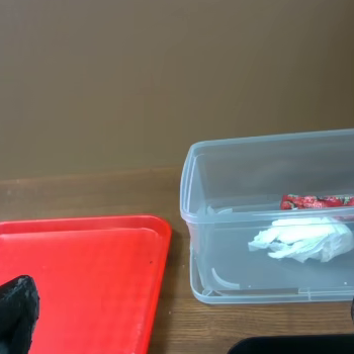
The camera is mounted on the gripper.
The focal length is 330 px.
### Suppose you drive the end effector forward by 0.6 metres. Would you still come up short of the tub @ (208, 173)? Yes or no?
no

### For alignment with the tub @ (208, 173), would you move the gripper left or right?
right

